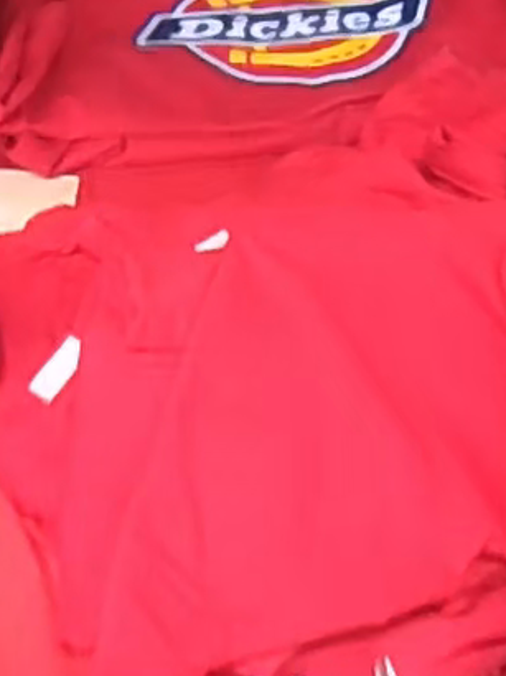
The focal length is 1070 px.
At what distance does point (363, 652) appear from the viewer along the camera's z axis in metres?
0.506

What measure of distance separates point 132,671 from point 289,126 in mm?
399

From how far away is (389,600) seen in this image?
1.593ft

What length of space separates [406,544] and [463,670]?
73 millimetres

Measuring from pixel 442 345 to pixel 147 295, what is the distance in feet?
0.459

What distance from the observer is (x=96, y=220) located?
598mm

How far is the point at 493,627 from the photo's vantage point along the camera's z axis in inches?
20.24

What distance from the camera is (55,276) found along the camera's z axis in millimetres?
589

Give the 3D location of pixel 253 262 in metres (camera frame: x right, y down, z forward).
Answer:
(0.000, -0.037, 0.526)

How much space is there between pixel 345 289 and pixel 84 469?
14.6 centimetres

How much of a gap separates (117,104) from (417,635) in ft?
1.285

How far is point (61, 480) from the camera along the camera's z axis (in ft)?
1.679

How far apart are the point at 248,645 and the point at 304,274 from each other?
167mm

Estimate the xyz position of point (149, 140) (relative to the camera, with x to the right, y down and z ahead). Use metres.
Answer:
(-0.069, -0.131, 0.703)

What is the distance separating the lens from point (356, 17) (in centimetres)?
80.7

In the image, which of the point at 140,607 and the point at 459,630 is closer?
the point at 140,607

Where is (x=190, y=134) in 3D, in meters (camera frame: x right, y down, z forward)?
(-0.042, -0.138, 0.715)

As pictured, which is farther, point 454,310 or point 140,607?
point 454,310

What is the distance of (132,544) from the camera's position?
0.477 meters

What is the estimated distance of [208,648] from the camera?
1.518ft
